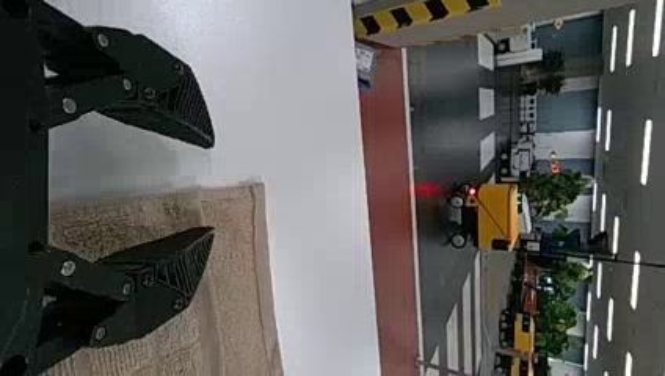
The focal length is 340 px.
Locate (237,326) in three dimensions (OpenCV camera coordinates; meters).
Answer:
(-0.067, 0.098, 0.237)

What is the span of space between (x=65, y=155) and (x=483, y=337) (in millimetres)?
7551

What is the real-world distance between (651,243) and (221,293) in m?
8.397

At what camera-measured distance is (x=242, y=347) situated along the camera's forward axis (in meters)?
0.241

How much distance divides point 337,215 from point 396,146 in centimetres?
244.5

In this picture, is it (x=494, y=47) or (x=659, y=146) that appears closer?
(x=659, y=146)

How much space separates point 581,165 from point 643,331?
7156 millimetres

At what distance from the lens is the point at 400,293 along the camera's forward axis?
2915mm

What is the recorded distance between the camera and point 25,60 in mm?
97

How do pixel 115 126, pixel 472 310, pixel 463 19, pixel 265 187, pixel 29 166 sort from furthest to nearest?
pixel 472 310
pixel 463 19
pixel 265 187
pixel 115 126
pixel 29 166

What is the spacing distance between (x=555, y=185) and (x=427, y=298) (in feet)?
21.083

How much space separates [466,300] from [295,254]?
555.6cm

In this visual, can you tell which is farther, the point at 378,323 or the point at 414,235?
the point at 414,235

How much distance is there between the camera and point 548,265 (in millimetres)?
11437

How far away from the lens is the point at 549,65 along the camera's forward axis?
11687mm

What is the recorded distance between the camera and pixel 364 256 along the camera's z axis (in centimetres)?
39.9

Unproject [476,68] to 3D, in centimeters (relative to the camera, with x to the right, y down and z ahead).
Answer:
(240.4, -199.0, 566.6)

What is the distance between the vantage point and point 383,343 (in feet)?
8.559

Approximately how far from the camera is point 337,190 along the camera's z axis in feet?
1.148

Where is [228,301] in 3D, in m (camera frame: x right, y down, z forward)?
(-0.071, 0.078, 0.230)

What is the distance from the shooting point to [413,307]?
3.186 m

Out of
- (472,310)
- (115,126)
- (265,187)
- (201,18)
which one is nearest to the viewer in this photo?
(115,126)

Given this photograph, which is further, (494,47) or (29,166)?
(494,47)
